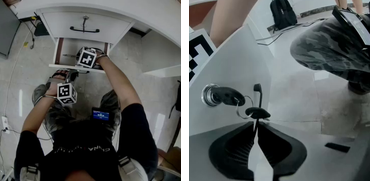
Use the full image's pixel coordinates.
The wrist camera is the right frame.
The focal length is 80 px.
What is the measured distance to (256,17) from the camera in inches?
24.08

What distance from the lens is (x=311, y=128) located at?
37.7 centimetres

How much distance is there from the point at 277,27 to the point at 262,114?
157.9 centimetres

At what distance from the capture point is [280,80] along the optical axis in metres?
0.605

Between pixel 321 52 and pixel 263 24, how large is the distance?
0.904 m

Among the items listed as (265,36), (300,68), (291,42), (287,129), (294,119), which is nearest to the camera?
(287,129)

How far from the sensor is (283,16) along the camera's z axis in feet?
3.221

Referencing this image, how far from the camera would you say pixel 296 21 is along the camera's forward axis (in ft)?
3.561

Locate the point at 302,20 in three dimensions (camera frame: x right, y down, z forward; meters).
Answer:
(0.507, -1.238, 1.110)

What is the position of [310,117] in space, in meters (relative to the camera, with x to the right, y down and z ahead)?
(0.165, 0.139, 0.408)

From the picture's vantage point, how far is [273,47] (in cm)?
85.0

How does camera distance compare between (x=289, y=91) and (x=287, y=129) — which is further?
(x=289, y=91)

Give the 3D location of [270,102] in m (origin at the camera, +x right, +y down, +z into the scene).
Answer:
(-0.060, 0.083, 0.533)

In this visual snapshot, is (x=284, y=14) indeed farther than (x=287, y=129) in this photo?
Yes

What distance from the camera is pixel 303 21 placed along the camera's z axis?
1065 mm

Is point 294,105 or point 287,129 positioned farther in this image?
point 294,105

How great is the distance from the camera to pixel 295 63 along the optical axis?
63.9 cm

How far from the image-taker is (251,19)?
0.442m

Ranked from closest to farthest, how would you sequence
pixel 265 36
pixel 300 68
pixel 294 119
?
1. pixel 294 119
2. pixel 300 68
3. pixel 265 36

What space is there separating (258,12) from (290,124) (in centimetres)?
187.6

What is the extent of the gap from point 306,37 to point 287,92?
36.8 cm

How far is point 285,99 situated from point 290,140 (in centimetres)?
44.5

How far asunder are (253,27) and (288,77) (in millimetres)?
513
